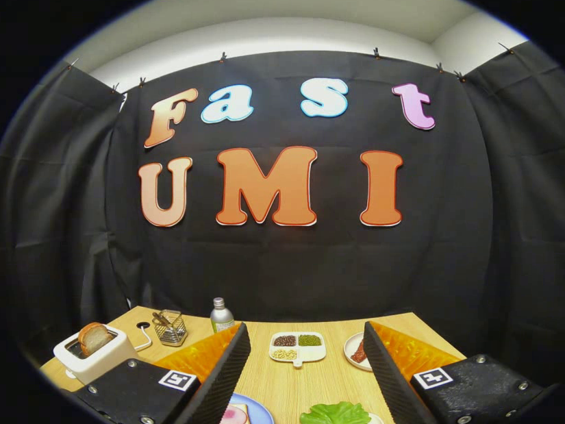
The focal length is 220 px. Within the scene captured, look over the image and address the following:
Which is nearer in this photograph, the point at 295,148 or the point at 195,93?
the point at 295,148

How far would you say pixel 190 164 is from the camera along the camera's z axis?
2.763 ft

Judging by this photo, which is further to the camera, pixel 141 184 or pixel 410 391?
pixel 141 184

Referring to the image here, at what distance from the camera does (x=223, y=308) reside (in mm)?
516

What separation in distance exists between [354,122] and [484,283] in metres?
0.973

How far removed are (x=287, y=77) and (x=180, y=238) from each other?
90.1 cm

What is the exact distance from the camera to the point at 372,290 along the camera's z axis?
2.431ft

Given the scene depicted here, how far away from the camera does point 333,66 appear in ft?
2.589

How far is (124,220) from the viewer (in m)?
0.937

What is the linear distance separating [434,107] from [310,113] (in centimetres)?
57.3

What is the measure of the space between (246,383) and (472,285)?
37.82 inches

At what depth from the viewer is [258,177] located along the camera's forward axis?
79.1 cm

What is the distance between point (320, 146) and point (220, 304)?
26.07 inches

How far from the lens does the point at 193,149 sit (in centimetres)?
84.5

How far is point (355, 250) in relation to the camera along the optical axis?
29.69 inches

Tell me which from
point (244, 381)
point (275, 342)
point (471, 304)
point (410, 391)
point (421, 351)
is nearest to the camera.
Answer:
point (410, 391)

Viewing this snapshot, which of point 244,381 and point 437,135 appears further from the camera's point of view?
point 437,135

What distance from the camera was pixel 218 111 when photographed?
0.836 meters

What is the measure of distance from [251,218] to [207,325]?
1.554 feet

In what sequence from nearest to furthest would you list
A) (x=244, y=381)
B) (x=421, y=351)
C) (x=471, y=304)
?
(x=421, y=351) < (x=244, y=381) < (x=471, y=304)

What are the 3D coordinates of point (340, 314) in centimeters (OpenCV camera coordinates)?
(21.6, 44.5, 75.4)

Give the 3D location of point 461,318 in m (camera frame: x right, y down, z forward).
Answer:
(0.794, 0.530, 0.648)

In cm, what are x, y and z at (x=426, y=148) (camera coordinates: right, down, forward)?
(55.3, -30.6, 72.5)
